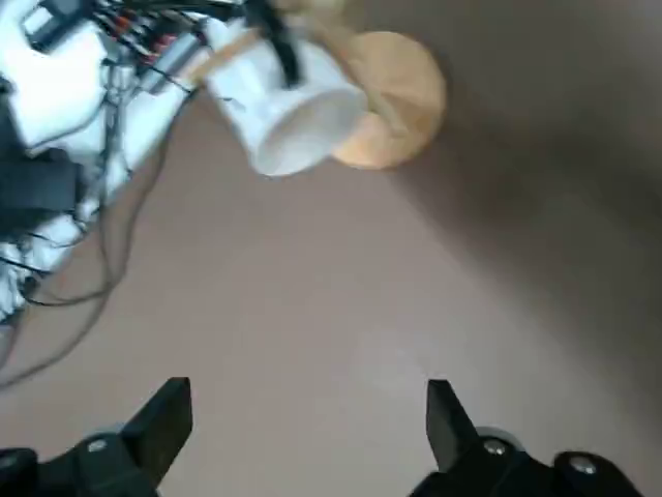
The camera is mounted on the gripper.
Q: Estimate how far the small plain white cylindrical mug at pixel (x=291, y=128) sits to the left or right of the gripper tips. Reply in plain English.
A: It comes to 2.4 cm left.
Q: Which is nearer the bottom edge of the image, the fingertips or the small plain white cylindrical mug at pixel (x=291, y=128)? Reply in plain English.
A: The fingertips are nearer the bottom of the image than the small plain white cylindrical mug at pixel (x=291, y=128).
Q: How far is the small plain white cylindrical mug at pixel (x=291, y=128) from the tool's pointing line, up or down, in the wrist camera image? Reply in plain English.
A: Target offset 12.3 cm up.
